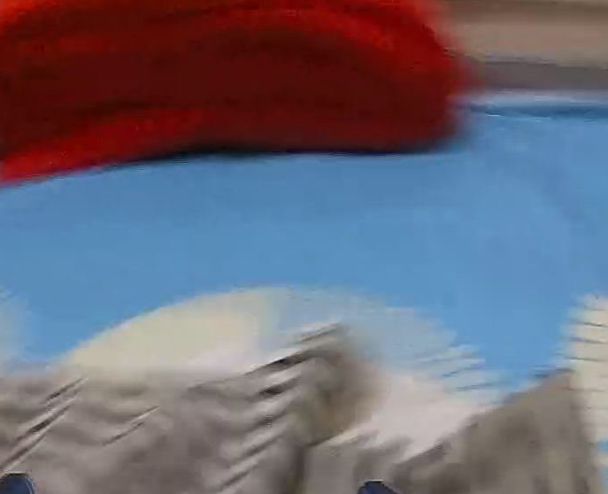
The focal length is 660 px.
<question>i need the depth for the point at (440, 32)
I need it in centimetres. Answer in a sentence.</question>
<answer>The point at (440, 32) lies at roughly 68.9 cm from the camera.</answer>
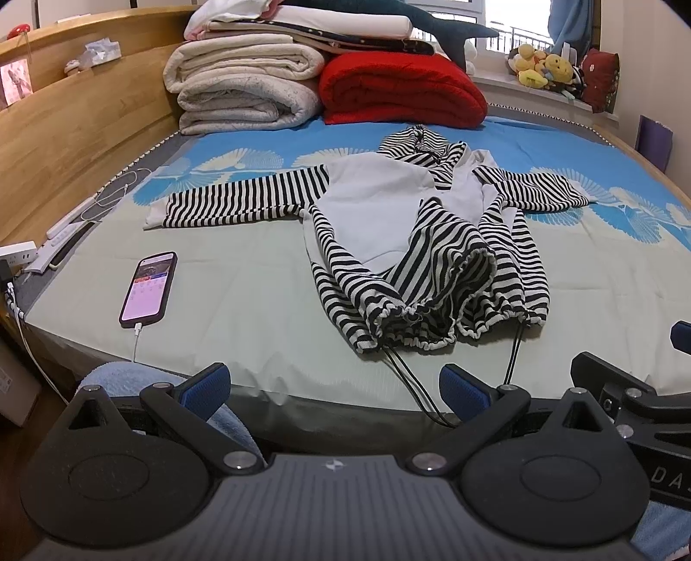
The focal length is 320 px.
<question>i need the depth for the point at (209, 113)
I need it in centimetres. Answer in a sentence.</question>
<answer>The point at (209, 113) lies at roughly 102.1 cm from the camera.</answer>
